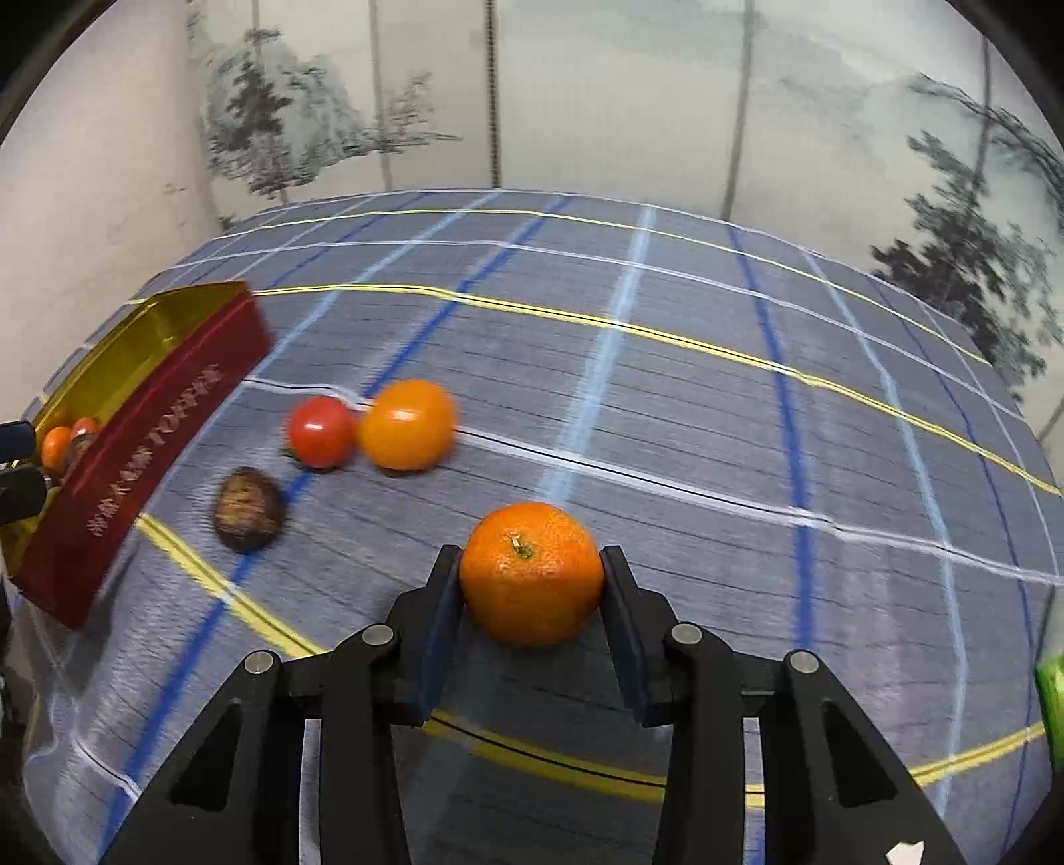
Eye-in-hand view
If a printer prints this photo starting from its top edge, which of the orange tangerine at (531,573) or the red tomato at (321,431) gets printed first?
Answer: the red tomato
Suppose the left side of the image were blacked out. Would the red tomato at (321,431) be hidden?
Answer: yes
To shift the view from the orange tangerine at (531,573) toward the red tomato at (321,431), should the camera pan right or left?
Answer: left
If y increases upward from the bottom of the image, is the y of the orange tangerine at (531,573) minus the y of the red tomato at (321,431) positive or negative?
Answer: negative
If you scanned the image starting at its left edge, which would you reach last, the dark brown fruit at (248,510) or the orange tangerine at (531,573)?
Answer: the orange tangerine
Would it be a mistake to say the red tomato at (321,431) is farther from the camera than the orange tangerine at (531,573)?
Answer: no
